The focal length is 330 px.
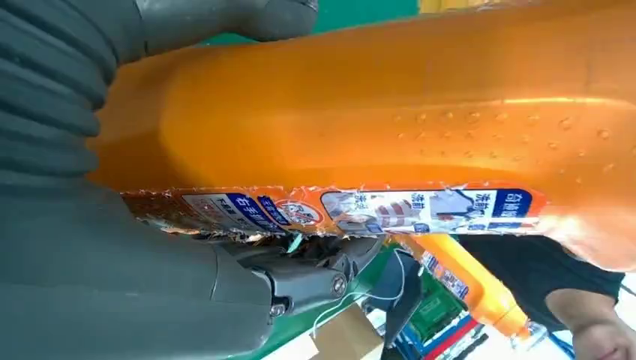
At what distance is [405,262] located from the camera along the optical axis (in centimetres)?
76.2

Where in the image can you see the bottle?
[376, 112]

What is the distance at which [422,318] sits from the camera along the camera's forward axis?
8.330 feet

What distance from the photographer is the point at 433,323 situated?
99.00 inches

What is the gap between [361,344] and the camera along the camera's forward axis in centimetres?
81.2

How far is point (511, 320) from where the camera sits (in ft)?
1.750
